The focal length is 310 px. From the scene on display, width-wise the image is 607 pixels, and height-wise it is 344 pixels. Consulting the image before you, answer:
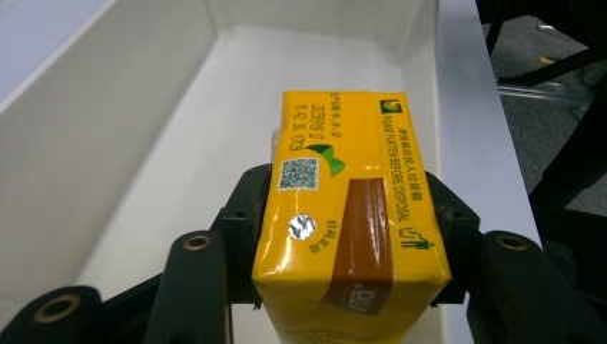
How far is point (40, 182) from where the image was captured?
0.148 meters

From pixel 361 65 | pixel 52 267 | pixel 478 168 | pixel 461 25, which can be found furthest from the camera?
pixel 461 25

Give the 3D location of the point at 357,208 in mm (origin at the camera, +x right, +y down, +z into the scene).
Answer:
(11, 8, 66)

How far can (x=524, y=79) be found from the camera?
1157 mm

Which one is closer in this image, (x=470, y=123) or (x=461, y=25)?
(x=470, y=123)

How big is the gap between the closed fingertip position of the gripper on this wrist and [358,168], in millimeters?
42

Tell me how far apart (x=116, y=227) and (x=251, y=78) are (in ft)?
0.492

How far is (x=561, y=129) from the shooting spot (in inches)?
42.10

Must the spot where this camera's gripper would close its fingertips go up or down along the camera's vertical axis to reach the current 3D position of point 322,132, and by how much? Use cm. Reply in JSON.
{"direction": "up", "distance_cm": 1.8}

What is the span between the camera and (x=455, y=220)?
6.6 cm

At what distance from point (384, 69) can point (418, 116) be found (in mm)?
70

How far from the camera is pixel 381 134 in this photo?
80mm

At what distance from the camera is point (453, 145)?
0.224 meters

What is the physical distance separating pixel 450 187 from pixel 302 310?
16.9 centimetres

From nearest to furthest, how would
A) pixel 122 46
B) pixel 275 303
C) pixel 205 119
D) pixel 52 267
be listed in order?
1. pixel 275 303
2. pixel 52 267
3. pixel 122 46
4. pixel 205 119

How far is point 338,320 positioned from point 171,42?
232 mm

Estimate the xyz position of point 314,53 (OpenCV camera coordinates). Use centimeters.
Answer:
(0.9, -10.5, 27.5)

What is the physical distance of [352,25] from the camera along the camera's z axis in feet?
0.893

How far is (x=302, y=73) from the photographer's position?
10.32 inches

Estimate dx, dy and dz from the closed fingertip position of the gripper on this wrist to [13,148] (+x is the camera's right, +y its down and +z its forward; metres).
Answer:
(-0.138, -0.018, 0.023)

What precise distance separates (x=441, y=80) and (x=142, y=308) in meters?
0.270

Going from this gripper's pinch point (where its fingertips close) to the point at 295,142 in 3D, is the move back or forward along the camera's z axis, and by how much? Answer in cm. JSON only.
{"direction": "back", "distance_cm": 3.6}

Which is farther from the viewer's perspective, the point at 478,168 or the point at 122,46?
the point at 478,168

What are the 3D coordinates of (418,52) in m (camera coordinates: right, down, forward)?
(0.091, -0.095, 0.246)

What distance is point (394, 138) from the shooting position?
79 millimetres

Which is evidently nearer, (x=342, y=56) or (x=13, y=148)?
(x=13, y=148)

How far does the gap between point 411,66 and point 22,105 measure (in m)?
0.247
